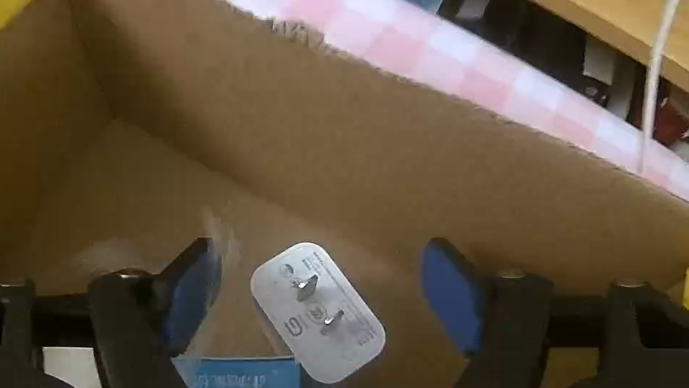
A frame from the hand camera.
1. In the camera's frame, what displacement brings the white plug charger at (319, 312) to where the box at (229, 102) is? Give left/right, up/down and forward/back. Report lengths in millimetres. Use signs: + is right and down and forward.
[-30, -83, -27]
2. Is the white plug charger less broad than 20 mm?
No.
